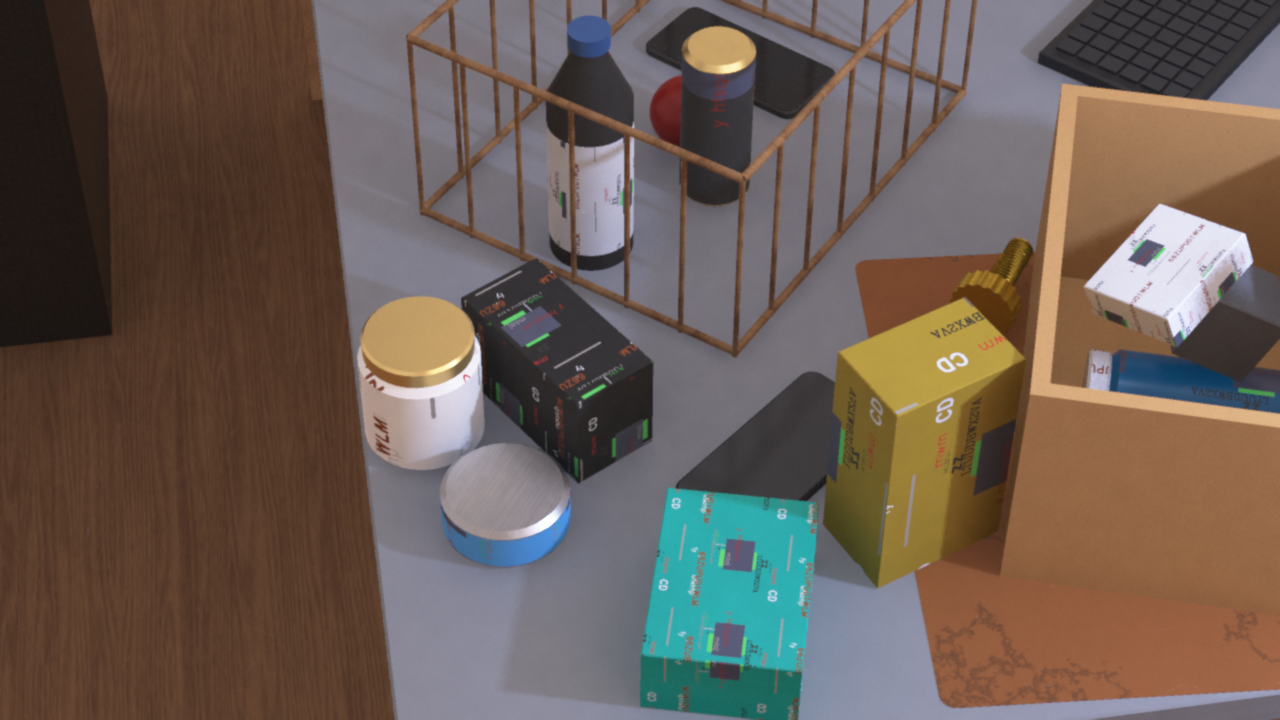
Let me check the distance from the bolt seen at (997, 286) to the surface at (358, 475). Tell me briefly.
Straight line: 1.15 meters.
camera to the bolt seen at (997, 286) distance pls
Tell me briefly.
Close to 1.75 meters.
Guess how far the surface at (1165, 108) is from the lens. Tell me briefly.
About 1.69 meters from the camera.
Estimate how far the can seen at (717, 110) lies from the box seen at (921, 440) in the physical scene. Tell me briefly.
~0.38 meters
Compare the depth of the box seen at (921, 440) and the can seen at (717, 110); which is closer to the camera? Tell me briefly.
The box, it seems.
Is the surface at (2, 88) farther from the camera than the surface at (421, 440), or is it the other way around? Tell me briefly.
Farther: the surface at (2, 88)
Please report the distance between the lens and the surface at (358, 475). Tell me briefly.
Estimated at 2.73 meters.
